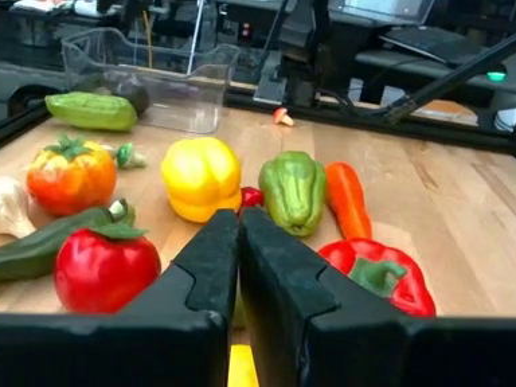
Prompt: After mirroring the image left-to-right, would the yellow pepper seen at (x=200, y=167) sit to the left or right of the red pepper seen at (x=376, y=265)?
Response: right

Prompt: Always grabbing the rightmost remaining item in view, which of the tomato seen at (x=71, y=169) or the yellow pepper seen at (x=200, y=167) gets picked second?
Response: the tomato

Prompt: After the wrist spins the camera 180 degrees about its viewing axis, where does the red pepper seen at (x=376, y=265) appear, right or left?
Response: left

Prompt: If the image is revealed gradually from the bottom up, which of the yellow pepper seen at (x=200, y=167) or the red pepper seen at (x=376, y=265) appears first?
Response: the red pepper

Prompt: Were the two exactly the same model, which would appear bigger in this gripper's view, the red pepper seen at (x=376, y=265) or the yellow pepper seen at (x=200, y=167)?
Response: the red pepper

